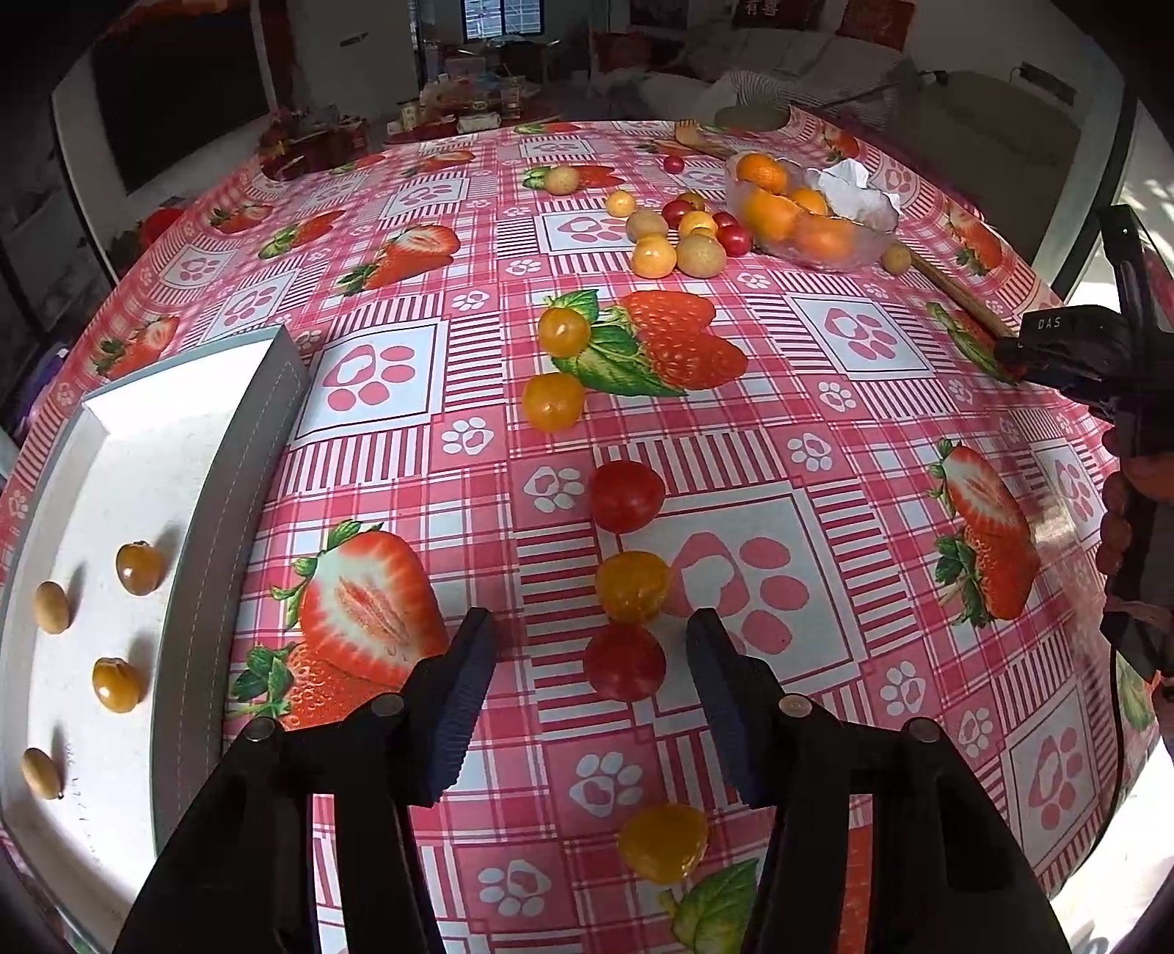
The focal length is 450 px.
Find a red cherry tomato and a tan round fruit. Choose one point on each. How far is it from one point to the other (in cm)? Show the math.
Red cherry tomato: at (625, 488), depth ≈ 13.1 cm
Tan round fruit: at (698, 253), depth ≈ 20.6 cm
Gap across the image ≈ 13.4 cm
Depth gap = 20.6 - 13.1 = 7.5 cm
Total distance = √(gap across the image² + depth gap²) = √(13.4² + 7.5²) = 15.4 cm
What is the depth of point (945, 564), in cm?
13.4
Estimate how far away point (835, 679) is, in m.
0.116
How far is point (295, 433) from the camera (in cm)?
16.6
